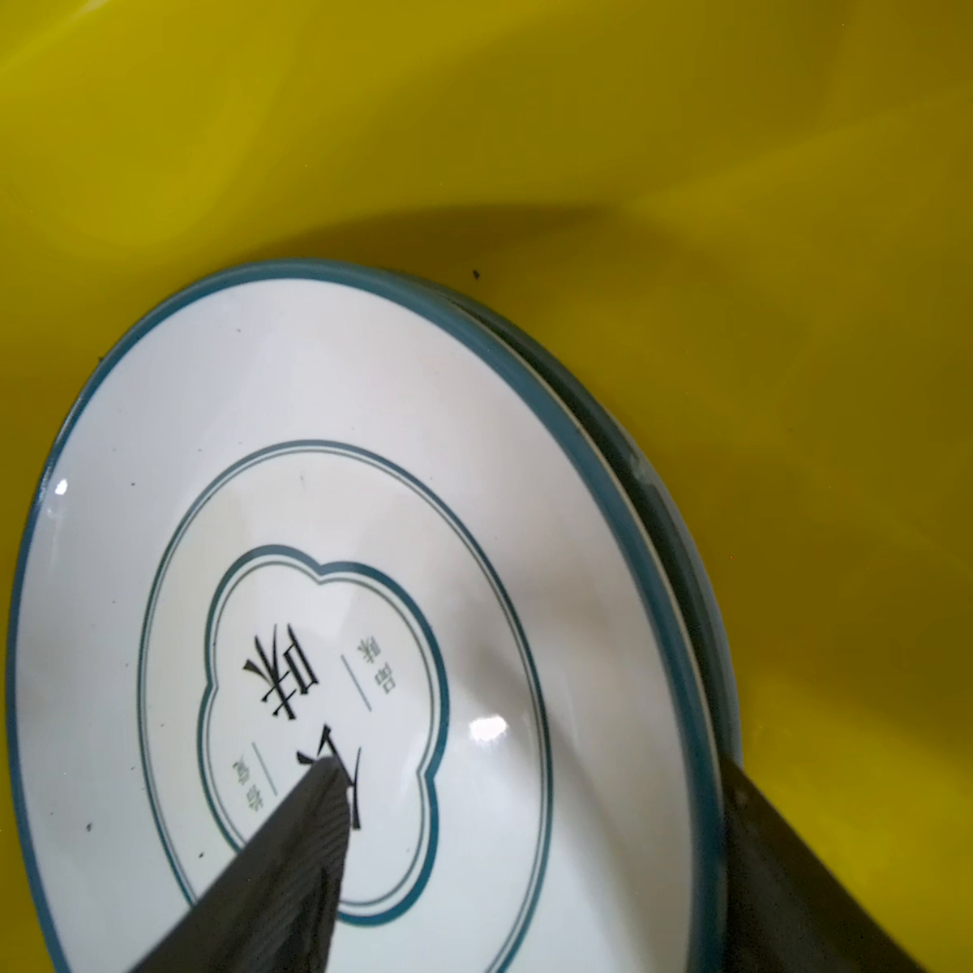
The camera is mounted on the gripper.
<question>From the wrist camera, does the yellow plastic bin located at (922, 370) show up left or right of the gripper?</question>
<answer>right</answer>
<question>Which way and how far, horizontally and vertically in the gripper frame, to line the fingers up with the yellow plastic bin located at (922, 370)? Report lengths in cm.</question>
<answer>right 8.6 cm, up 5.5 cm</answer>
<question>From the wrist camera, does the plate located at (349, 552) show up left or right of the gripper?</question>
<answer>left</answer>
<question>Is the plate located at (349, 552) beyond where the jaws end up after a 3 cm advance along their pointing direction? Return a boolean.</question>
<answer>true</answer>
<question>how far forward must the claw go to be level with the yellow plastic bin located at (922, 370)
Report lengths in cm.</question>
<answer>4.9 cm</answer>
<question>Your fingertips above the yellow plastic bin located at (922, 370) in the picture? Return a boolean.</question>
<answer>false</answer>
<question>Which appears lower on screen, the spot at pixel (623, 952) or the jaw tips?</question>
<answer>the spot at pixel (623, 952)</answer>
